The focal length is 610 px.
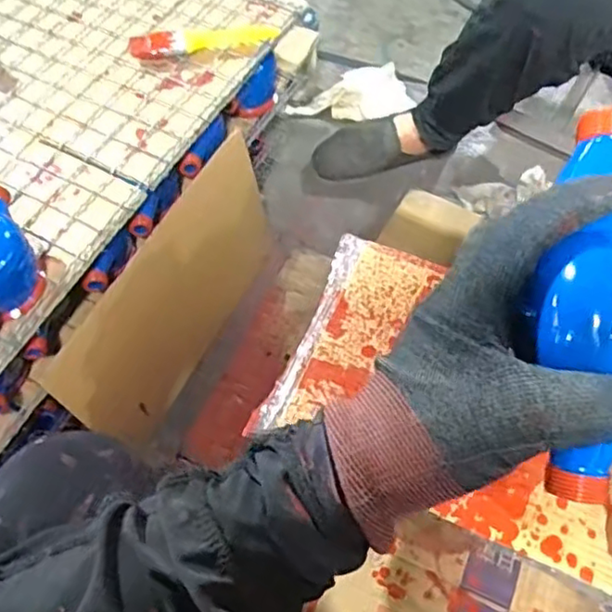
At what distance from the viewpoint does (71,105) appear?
700 mm

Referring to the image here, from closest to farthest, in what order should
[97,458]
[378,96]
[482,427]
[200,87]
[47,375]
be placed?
[482,427] → [97,458] → [47,375] → [200,87] → [378,96]

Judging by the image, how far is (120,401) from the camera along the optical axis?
0.73m

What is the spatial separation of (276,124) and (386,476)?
0.93 meters

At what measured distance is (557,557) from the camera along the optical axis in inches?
20.61

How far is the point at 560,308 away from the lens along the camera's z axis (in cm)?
24.1

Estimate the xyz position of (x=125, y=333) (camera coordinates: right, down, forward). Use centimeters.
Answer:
(-20.3, 3.1, 68.9)

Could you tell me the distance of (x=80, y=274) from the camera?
0.60 metres

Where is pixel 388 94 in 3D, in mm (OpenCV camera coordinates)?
(150, -388, 1125)

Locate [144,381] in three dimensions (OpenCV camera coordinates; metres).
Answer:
(-0.200, 0.094, 0.760)

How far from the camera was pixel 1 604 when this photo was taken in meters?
0.23

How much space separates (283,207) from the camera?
102.8 cm

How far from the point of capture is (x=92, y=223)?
24.61 inches

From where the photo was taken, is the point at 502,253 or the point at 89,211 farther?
the point at 89,211

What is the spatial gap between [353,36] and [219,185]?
625 mm

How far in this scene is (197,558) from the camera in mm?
228

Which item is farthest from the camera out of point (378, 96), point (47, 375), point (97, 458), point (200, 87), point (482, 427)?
point (378, 96)

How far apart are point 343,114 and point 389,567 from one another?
0.76 metres

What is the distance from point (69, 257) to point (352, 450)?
18.18 inches

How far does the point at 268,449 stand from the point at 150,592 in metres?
0.07

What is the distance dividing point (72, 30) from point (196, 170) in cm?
25.6

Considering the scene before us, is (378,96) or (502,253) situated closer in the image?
(502,253)
